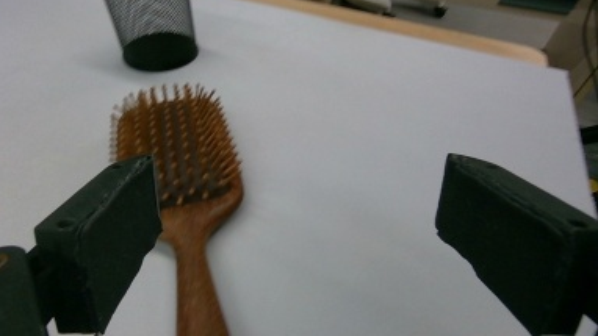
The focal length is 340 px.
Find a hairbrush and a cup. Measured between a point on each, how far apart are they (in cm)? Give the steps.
Hairbrush: at (177, 164), depth ≈ 22.4 cm
Cup: at (151, 14), depth ≈ 31.5 cm
Difference in the image plane ≈ 14.4 cm
Depth difference = 31.5 - 22.4 = 9.1 cm
Straight-line distance = √(difference in the image plane² + depth difference²) = √(14.4² + 9.1²) = 17.0 cm
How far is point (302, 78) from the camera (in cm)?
34.7
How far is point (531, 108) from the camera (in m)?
0.312
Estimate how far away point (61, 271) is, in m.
0.062
